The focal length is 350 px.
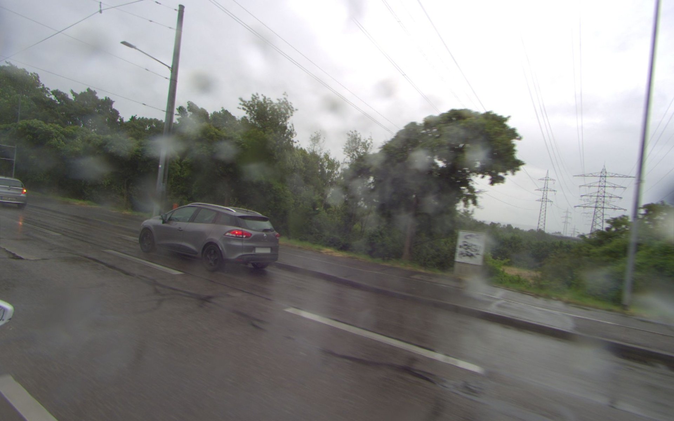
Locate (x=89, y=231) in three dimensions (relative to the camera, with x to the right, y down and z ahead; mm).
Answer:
(-8589, 367, 11962)

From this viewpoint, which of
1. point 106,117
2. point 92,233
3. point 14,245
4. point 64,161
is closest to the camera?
point 14,245

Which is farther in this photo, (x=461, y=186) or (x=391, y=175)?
(x=391, y=175)

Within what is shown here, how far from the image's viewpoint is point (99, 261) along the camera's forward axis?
7.19 meters

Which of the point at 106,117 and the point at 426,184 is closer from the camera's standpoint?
the point at 426,184

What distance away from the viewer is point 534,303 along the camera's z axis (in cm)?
807

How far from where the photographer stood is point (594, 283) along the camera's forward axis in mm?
12358

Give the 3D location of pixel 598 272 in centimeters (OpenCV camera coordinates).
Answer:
(1050, 203, 1398)

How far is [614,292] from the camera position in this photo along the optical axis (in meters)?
11.0

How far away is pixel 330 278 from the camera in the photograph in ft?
29.0

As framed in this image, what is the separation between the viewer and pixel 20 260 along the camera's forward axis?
21.0 feet

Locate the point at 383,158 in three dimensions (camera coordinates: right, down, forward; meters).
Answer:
(1.46, -1.92, 11.21)

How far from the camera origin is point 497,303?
7567mm

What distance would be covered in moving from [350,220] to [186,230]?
33.0 ft

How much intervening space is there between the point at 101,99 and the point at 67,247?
46290 millimetres

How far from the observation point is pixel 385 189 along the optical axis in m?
12.0

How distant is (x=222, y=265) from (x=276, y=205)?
32.4ft

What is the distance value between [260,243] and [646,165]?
9.42 meters

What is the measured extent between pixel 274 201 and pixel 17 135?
21450mm

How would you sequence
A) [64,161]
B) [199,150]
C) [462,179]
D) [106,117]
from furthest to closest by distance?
[106,117], [64,161], [199,150], [462,179]

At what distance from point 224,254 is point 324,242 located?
902 cm

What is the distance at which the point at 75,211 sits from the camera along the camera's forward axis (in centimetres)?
1835

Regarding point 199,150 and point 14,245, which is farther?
point 199,150
